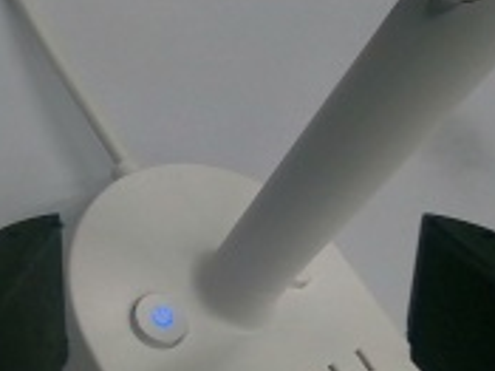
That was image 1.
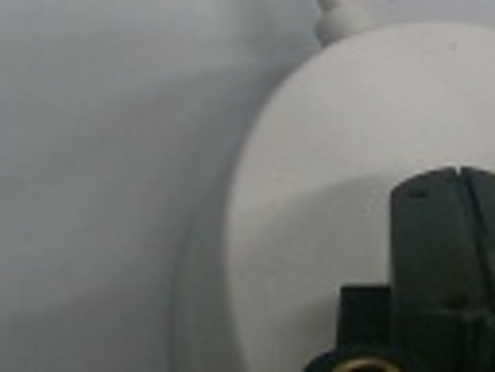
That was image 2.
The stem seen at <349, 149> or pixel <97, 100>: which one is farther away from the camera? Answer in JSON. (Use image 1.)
{"result": "pixel <97, 100>"}
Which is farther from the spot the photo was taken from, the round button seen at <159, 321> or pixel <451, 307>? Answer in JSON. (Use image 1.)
{"result": "round button seen at <159, 321>"}
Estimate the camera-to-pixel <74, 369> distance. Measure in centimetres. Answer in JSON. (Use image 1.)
{"result_cm": 16}
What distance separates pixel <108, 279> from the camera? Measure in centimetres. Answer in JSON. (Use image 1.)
{"result_cm": 17}
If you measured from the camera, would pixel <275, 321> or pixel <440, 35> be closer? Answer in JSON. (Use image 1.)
{"result": "pixel <440, 35>"}
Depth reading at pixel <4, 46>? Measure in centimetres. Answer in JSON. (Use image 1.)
{"result_cm": 25}
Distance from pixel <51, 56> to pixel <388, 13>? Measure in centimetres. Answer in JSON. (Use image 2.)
{"result_cm": 7}
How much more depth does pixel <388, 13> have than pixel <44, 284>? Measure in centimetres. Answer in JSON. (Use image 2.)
{"result_cm": 5}
